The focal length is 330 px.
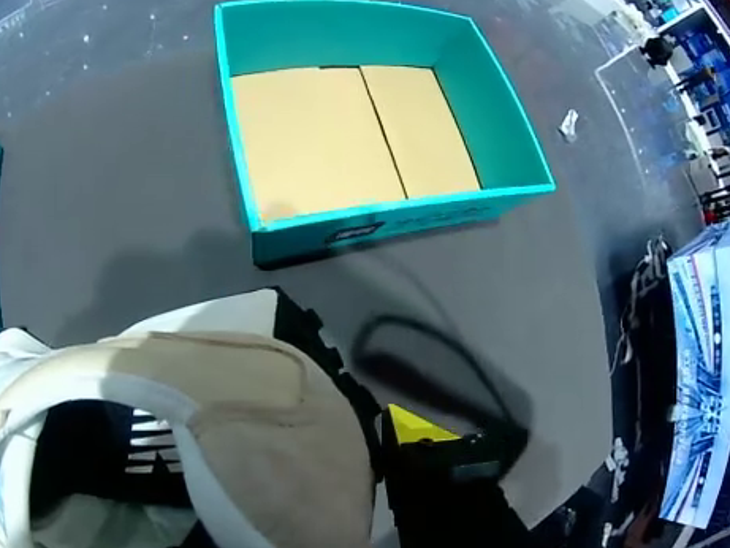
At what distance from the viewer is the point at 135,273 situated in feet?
1.094

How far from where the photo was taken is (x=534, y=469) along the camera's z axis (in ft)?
1.556

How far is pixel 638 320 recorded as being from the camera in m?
1.839

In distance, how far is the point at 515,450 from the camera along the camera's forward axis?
1.528 feet

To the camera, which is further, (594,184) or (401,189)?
(594,184)

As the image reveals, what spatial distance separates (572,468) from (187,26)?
1096 mm

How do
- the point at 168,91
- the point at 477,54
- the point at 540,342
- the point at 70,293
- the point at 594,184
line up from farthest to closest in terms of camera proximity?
1. the point at 594,184
2. the point at 540,342
3. the point at 477,54
4. the point at 168,91
5. the point at 70,293

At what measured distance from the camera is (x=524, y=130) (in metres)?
0.388

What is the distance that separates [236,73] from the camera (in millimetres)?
397

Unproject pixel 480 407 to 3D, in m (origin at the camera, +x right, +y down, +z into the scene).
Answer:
(0.174, 0.198, 0.453)

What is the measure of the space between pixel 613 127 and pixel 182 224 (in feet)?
11.228

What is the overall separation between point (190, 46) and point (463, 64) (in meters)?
0.433

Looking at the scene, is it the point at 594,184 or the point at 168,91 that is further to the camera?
the point at 594,184

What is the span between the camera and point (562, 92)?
2.027 m

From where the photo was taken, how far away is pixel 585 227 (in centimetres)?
180.4

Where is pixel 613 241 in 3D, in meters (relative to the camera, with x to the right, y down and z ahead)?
(1.774, -0.250, 1.914)

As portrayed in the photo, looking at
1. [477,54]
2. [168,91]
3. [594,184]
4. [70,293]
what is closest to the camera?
[70,293]

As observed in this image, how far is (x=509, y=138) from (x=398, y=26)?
23.0 cm

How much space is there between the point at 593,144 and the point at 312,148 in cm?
258.7

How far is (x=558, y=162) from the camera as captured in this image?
60.2 cm

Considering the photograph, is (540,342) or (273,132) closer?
(273,132)

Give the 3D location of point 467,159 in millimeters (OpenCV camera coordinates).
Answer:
(166, -186, 503)

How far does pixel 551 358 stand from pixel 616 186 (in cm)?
244.4
